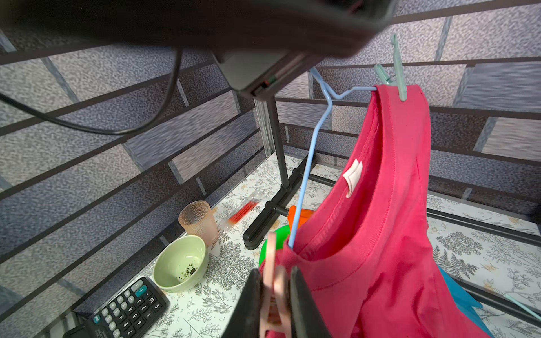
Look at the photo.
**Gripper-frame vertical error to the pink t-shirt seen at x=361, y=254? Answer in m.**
Down by 0.041 meters

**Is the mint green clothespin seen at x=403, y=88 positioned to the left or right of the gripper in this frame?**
Right

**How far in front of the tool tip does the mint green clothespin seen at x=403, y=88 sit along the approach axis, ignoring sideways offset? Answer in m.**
0.200 meters

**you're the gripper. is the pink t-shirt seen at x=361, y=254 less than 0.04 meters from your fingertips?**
No

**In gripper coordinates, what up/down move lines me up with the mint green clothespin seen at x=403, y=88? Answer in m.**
Up by 0.067 meters

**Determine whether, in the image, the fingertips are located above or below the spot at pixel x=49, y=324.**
Above

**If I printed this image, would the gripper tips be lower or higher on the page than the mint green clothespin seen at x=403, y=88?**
Lower

